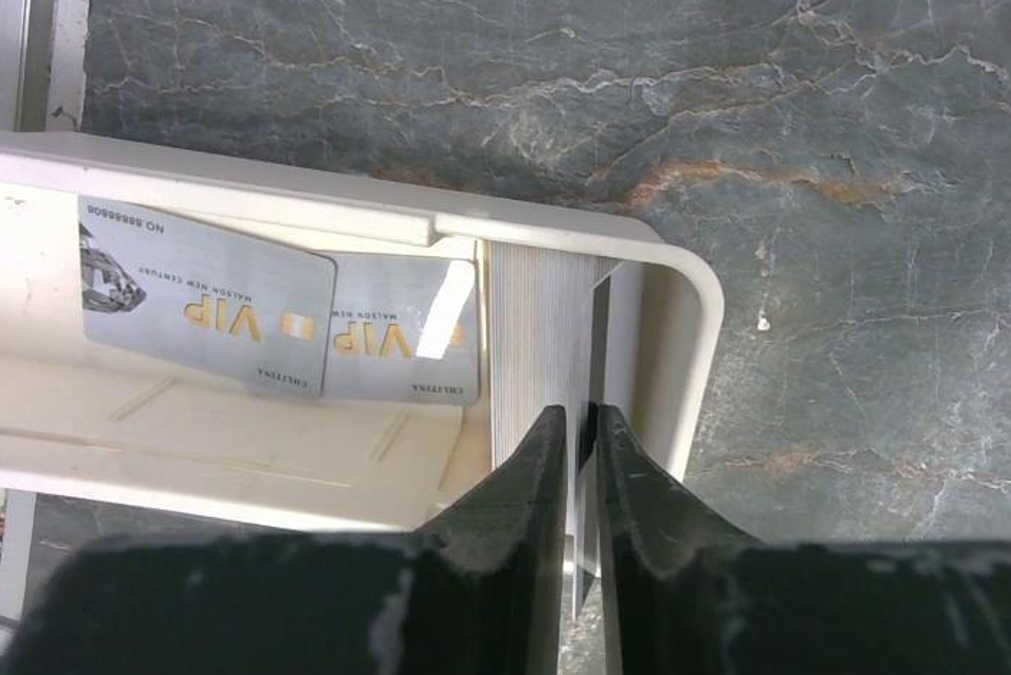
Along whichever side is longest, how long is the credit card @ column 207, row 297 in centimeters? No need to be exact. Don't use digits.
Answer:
eight centimetres
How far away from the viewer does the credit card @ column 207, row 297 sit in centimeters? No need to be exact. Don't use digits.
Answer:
nineteen centimetres
